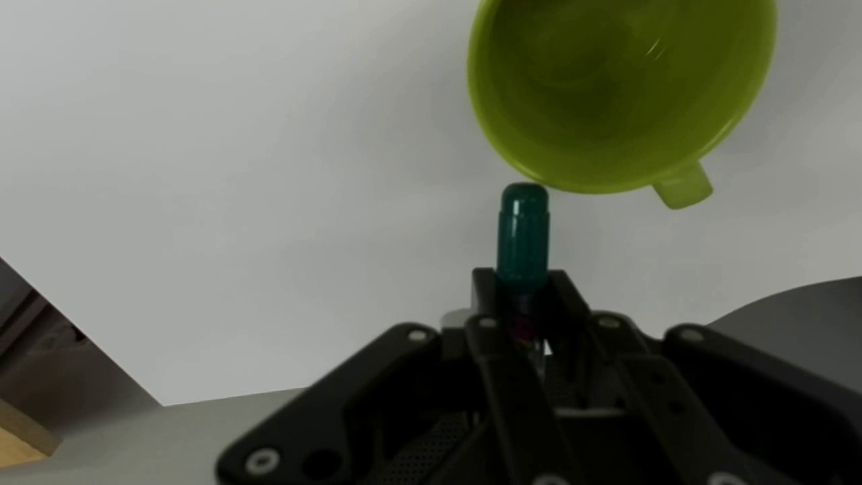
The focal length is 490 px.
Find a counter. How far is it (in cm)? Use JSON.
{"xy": [269, 203], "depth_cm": 32.4}
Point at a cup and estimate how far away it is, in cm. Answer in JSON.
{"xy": [619, 88], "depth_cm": 22.4}
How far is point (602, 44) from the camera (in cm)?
22.3
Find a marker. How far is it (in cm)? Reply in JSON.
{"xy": [523, 236], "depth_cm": 15.6}
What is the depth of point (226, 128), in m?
0.294
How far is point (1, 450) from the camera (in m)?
0.779
